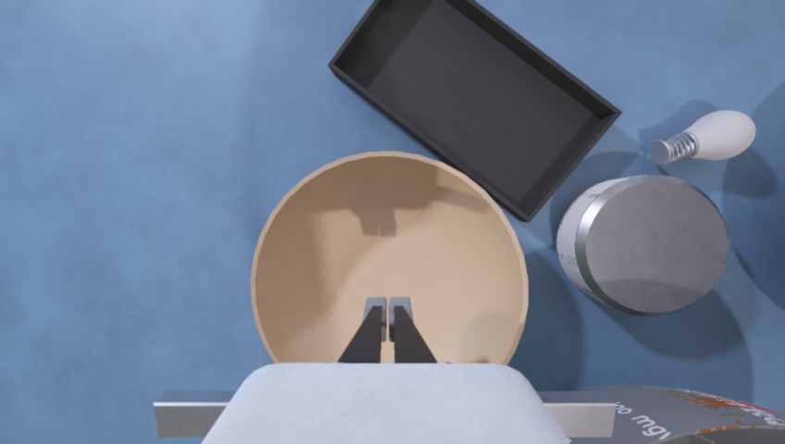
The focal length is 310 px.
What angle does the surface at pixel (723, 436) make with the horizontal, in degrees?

60 degrees.

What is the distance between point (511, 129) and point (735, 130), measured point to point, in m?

0.121 m.

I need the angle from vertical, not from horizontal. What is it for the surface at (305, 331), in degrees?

46 degrees.

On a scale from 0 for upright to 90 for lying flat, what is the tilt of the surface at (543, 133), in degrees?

90 degrees.

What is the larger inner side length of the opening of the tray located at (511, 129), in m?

0.164 m.

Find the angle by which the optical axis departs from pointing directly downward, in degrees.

6 degrees.

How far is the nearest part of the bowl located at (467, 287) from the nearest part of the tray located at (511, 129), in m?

0.014 m.

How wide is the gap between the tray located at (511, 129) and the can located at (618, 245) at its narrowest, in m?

0.017 m.

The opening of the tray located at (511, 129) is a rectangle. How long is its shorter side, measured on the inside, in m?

0.083 m.

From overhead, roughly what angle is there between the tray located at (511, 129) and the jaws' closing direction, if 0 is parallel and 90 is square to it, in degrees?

38 degrees.

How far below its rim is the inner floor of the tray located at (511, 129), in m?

0.015 m.

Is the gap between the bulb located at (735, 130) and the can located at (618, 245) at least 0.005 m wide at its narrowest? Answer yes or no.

Yes.

